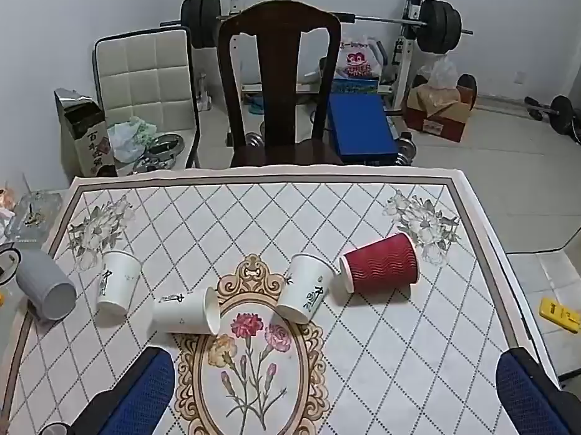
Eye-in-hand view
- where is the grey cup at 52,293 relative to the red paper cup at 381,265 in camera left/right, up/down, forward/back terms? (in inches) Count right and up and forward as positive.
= (-20.7, -1.9, -3.8)
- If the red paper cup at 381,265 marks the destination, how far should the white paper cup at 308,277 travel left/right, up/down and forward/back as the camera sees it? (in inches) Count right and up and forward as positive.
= (+4.4, +0.6, +0.8)
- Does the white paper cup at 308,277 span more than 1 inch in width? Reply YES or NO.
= YES
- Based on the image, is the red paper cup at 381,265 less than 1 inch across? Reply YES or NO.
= NO
